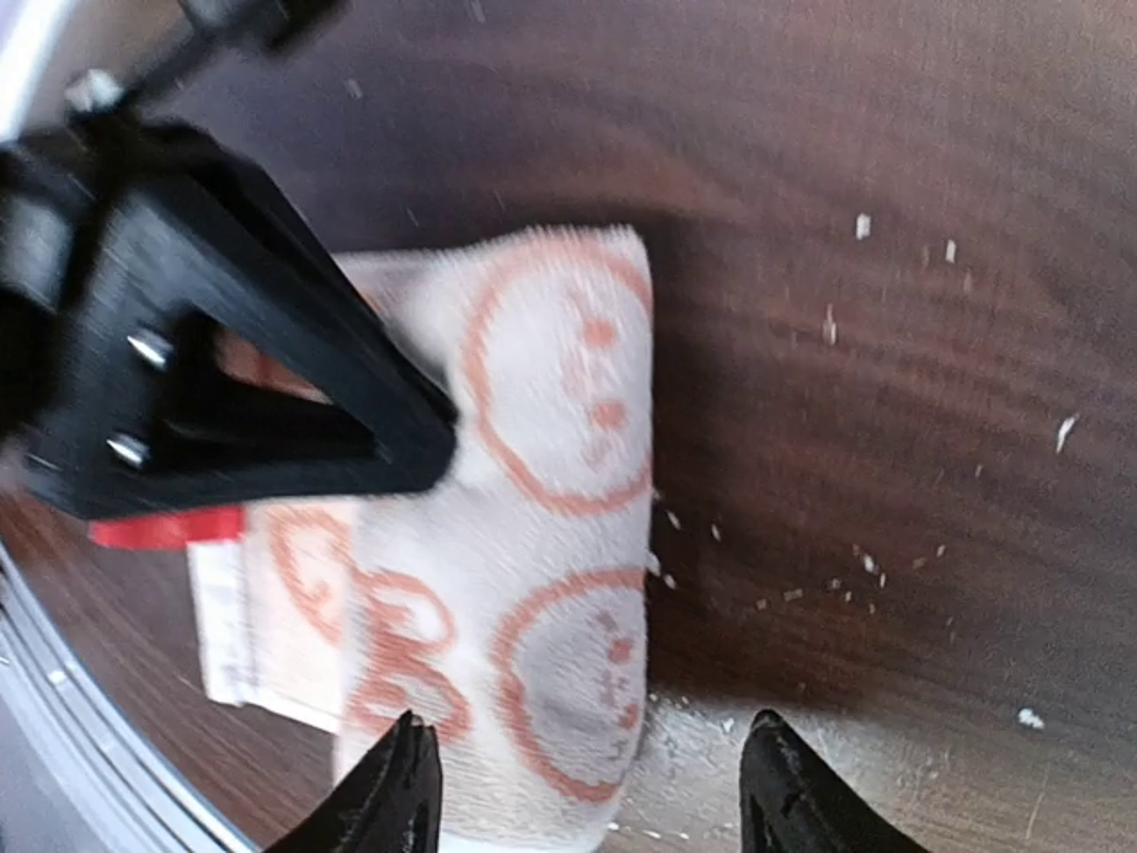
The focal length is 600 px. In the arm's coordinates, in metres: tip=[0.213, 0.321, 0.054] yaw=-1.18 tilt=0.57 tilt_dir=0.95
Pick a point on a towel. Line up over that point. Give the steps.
Towel: at (475, 603)
Spot straight below the gripper: (621, 700)
Offset right in the image ~ -0.025 m
Offset up in the image ~ 0.022 m
Image right, in the arm's axes = (cos(yaw), sin(yaw)) = (cos(-1.18), sin(-1.18)) = (0.381, -0.925)
Image up, in the arm's axes = (-sin(yaw), cos(yaw)) = (0.925, 0.381)
Move = offset right * image right + offset up * image up = -0.025 * (0.381, -0.925) + 0.022 * (0.925, 0.381) = (0.011, 0.032) m
Target = tip + move = (0.213, 0.321) + (0.011, 0.032) = (0.224, 0.353) m
Length of the move = sqrt(0.011**2 + 0.032**2) = 0.034 m
Lined up before the move (within 0.02 m)? 0.034 >= 0.02, so no
